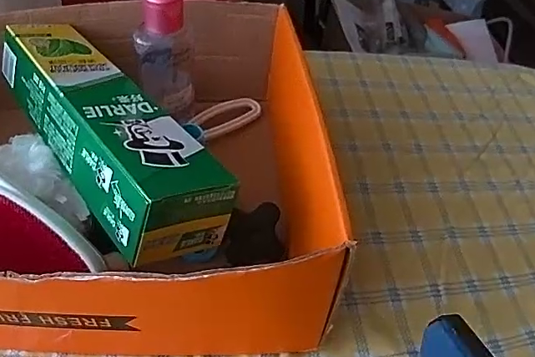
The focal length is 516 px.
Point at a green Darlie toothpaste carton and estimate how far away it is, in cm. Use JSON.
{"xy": [118, 144], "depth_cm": 25.9}
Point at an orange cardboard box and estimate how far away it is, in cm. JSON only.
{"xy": [92, 302], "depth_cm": 21.8}
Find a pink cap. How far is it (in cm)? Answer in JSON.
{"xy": [163, 5], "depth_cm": 32.2}
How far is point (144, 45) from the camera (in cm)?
34.0
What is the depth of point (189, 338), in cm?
25.2
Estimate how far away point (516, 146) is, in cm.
40.9
